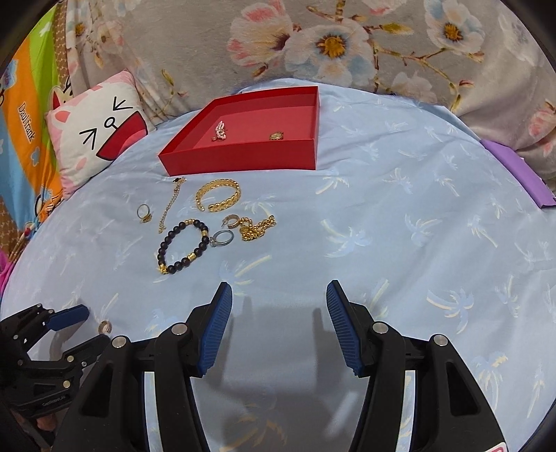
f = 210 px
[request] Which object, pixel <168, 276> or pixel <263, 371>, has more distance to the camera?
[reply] pixel <168, 276>
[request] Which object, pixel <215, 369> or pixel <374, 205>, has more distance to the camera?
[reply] pixel <374, 205>
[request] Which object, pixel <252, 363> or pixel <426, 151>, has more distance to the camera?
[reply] pixel <426, 151>
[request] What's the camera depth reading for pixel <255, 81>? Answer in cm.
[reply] 47.2
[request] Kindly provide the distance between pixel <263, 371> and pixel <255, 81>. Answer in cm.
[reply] 61.5
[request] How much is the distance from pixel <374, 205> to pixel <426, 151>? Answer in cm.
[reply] 19.3
